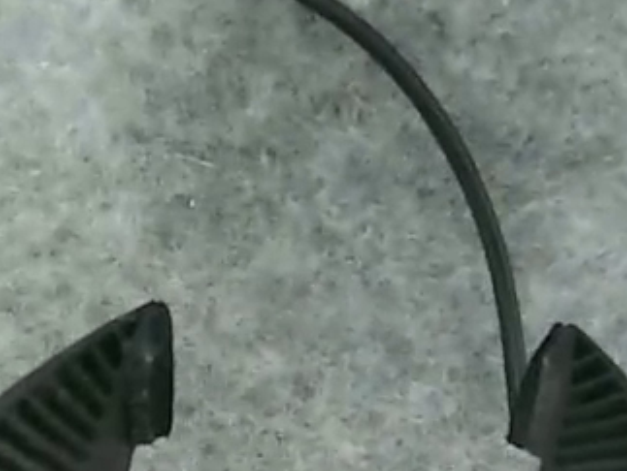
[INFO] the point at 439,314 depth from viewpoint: 5.8 inches.
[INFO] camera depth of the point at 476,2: 5.4 inches.
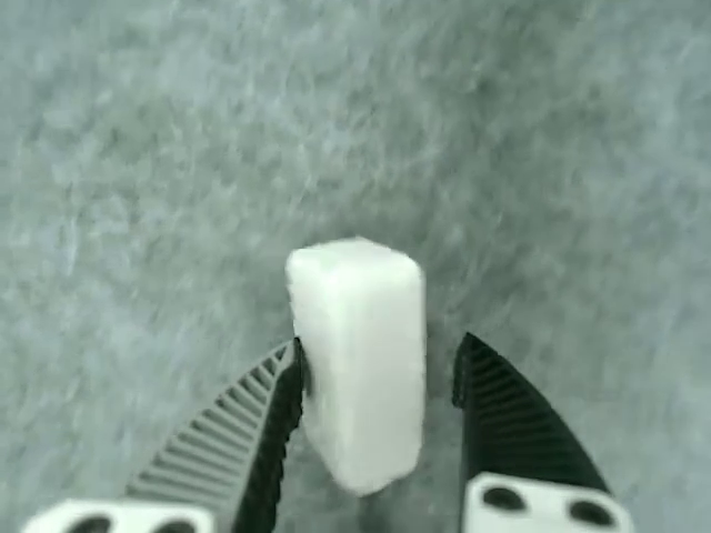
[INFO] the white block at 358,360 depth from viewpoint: 4.1 inches.
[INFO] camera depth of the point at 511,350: 5.4 inches.
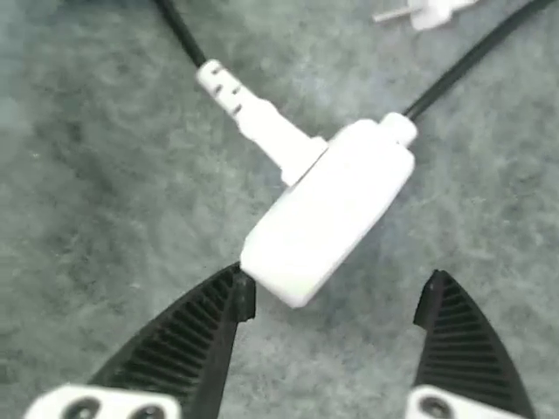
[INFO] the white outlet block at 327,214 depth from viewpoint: 4.1 inches.
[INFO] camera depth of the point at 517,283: 5.1 inches.
